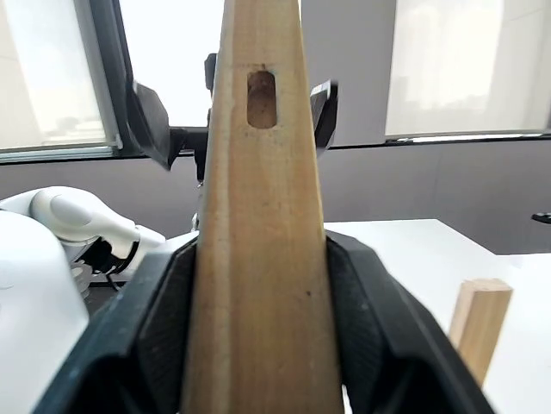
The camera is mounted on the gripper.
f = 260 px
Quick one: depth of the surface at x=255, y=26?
106 mm

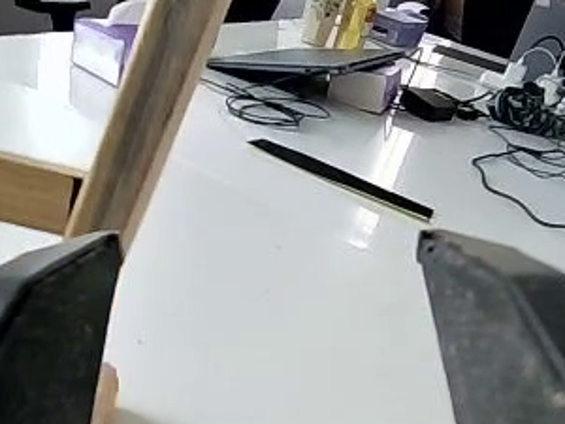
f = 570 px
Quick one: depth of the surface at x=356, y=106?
771 mm

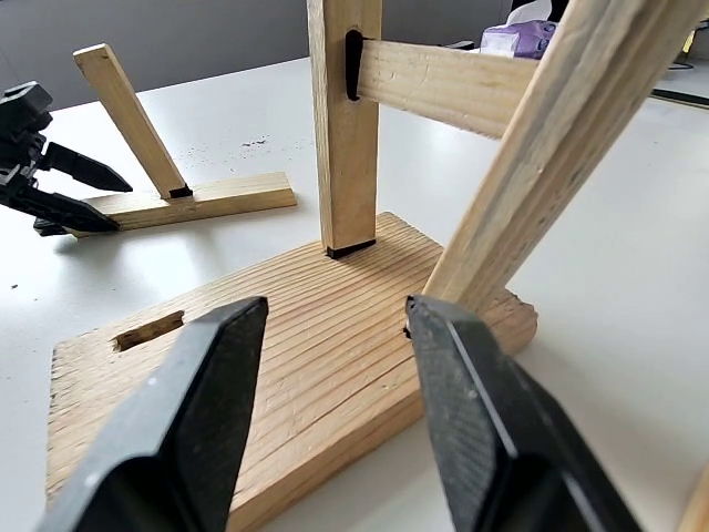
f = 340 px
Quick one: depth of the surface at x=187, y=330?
75 mm

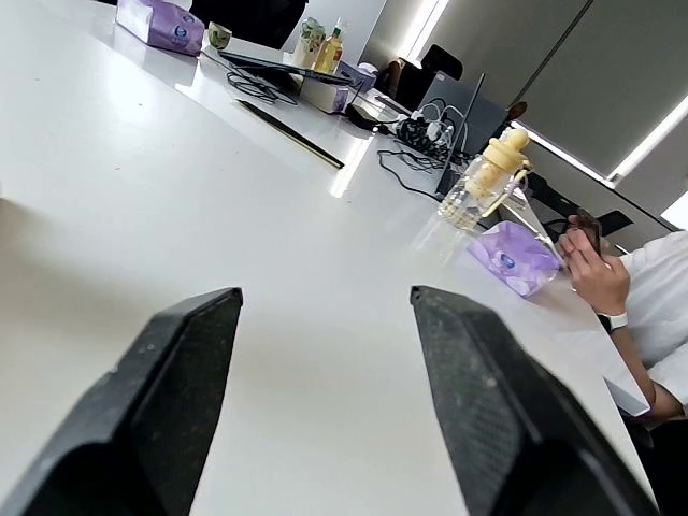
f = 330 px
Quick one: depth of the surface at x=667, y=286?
682 mm

